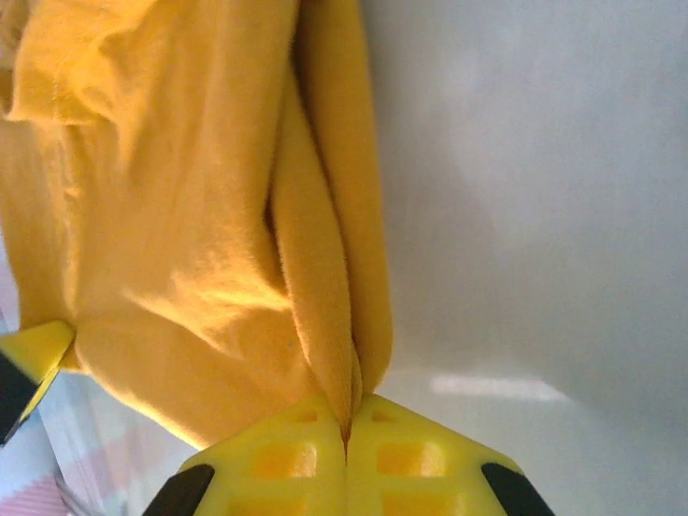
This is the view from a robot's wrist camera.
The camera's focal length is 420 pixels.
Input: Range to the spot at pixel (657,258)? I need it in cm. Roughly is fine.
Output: around 7 cm
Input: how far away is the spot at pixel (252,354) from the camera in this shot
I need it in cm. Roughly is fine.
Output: around 14 cm
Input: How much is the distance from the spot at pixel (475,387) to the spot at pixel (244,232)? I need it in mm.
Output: around 73 mm
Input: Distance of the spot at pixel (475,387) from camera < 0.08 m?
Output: no
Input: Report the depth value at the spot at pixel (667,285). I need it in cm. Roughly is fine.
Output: around 7 cm
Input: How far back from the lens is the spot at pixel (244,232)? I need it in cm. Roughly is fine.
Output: around 11 cm
